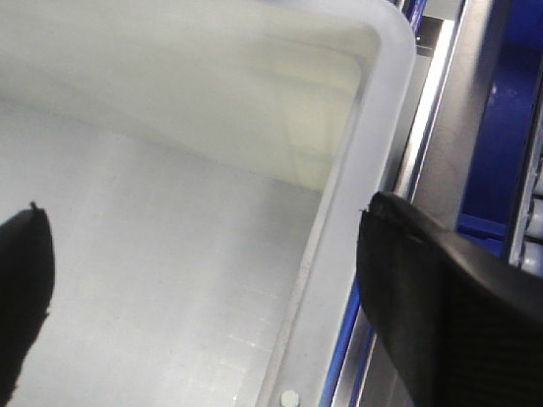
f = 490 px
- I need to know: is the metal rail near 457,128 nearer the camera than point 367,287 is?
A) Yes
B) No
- B
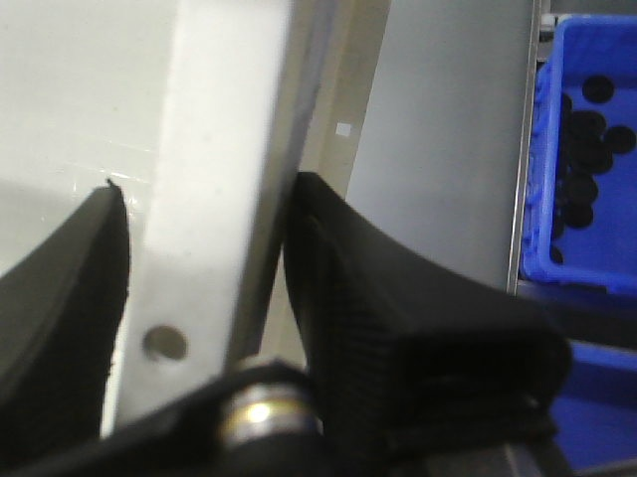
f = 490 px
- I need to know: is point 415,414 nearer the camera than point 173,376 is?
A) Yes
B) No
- A
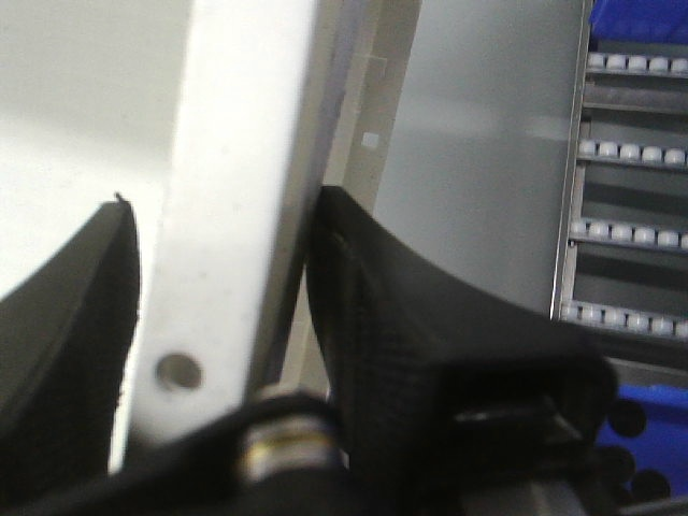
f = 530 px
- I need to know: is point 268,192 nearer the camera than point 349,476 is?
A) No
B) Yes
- A
